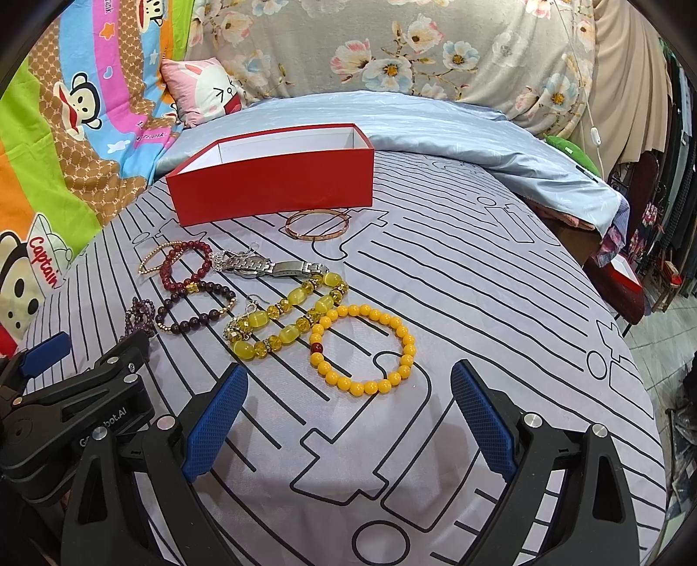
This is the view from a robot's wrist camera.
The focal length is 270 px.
**What's the 3D distance the spot at pixel (555,241) to the open red box seen at (274,184) in cm? Roughly is fine. Just the number.**
32

**What's the 3D distance the pink pillow seen at (204,89) to the silver watch seen at (265,267) in cm? Roughly is fine. Just the number.**
102

**What's the 3D distance the light blue sheet seen at (414,126) to the spot at pixel (272,493) in cm? Roughly is fine. Just the number.**
66

**What's the 3D distance the spot at pixel (367,159) to the spot at pixel (252,473) in cm? Roughly is fine. Just the number.**
27

**What's the 3D distance the spot at pixel (502,343) to the spot at pixel (528,318) in cm? Roughly is fine. Just the number.**
4

